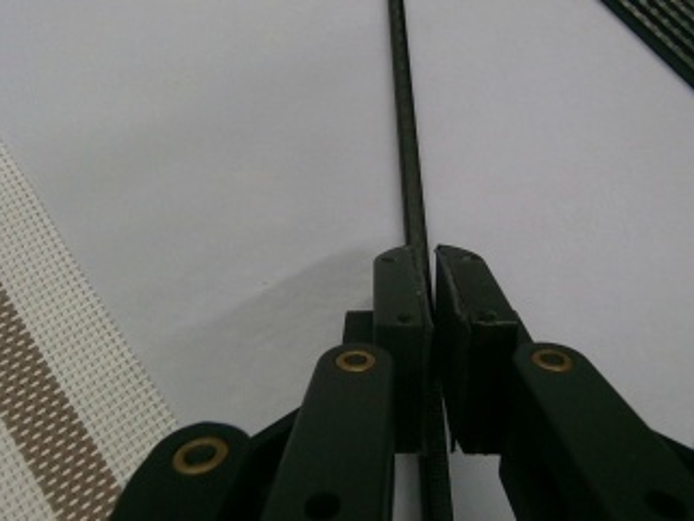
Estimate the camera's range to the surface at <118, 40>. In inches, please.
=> About 5.3 inches from the camera.
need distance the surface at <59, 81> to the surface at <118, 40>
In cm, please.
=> I get 1.9 centimetres.
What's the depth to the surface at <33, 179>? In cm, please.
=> 11.8 centimetres from the camera.
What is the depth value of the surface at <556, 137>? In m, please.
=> Its depth is about 0.130 metres.
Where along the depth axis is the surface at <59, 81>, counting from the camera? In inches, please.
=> Maybe 5.0 inches.
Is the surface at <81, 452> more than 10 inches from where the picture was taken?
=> Nope
